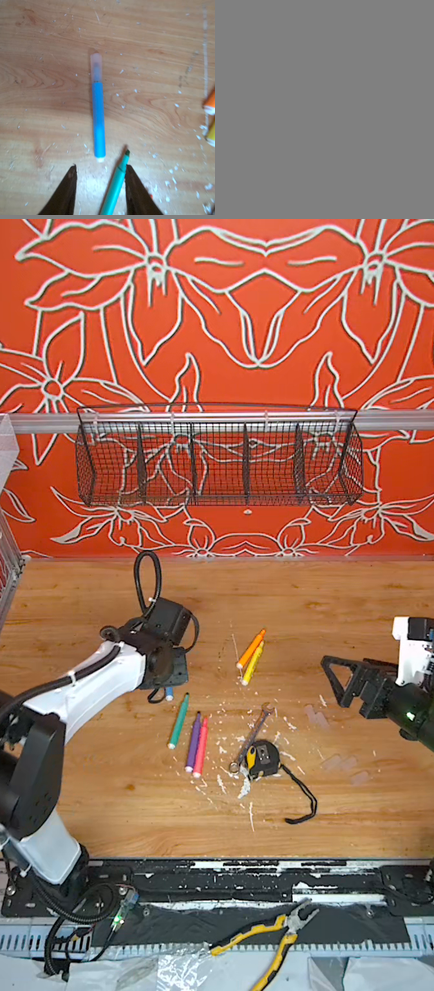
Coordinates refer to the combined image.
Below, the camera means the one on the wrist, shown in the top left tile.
The lateral offset of the slim blue plastic marker pen @ (x=98, y=119) from the gripper fingertips is 0.2 cm right.
The slim blue plastic marker pen @ (x=98, y=119) lies ahead of the gripper tips, along the gripper axis, by 7.2 cm.
